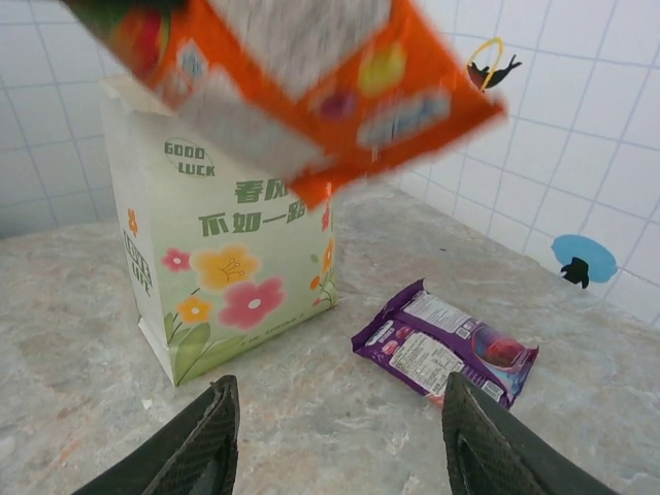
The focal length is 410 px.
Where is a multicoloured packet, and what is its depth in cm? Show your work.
Pixel: (420, 339)
Opposite edges: (380, 313), (518, 394)
Apparent size = √((518 − 380)² + (394 − 313)²) = 160 px
True size ≈ 15.8 cm
Distance from the camera = focal length × true size ÷ apparent size = 410 × 15.8 ÷ 160 = 40.5 cm
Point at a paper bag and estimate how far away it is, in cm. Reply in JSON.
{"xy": [230, 258], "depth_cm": 32.4}
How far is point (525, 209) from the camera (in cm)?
61.9
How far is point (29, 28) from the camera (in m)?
0.568
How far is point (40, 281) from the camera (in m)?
0.530
